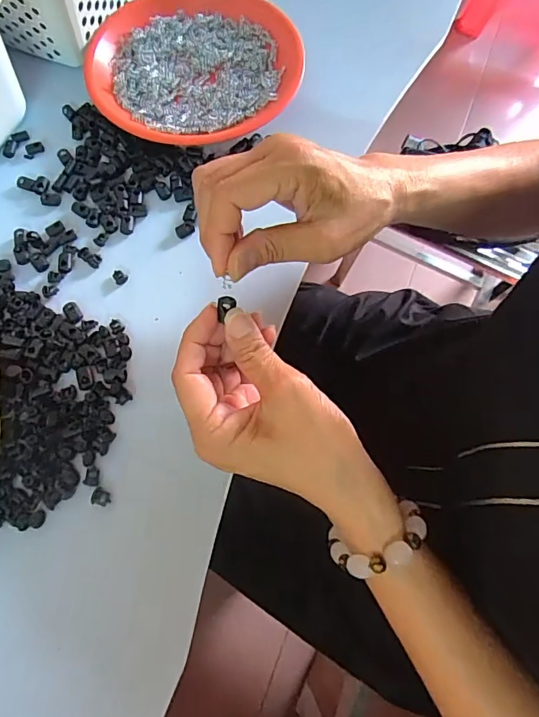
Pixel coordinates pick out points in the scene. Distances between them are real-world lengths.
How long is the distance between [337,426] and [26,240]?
0.890 feet

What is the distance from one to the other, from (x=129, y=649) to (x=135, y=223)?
0.281 metres

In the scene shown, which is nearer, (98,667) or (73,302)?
(98,667)

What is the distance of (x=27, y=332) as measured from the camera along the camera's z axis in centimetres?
31.0

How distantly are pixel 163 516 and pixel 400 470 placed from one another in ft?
0.693

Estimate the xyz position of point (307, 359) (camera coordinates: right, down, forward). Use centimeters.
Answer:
(3.9, -0.3, 51.4)

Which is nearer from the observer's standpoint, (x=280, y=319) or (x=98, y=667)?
(x=98, y=667)

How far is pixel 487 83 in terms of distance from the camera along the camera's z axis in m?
1.330

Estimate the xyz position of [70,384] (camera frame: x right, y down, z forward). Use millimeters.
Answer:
(-138, 17, 306)

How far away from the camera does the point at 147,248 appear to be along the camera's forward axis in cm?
34.6

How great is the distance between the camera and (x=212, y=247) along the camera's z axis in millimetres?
242

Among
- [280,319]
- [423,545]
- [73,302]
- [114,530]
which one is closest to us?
[423,545]

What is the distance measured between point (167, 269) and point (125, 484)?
158mm

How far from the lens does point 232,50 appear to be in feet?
1.284

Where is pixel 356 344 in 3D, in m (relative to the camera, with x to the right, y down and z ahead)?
(0.090, -0.020, 0.510)

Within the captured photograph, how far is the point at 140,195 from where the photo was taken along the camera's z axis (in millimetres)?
354

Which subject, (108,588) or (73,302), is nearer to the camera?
(108,588)

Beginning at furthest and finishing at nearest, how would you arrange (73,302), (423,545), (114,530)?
1. (73,302)
2. (114,530)
3. (423,545)

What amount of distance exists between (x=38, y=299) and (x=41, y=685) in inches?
9.07

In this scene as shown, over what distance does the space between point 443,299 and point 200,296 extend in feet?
2.720

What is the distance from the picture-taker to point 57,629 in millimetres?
268

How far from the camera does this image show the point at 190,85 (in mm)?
382

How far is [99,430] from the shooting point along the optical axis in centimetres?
30.0
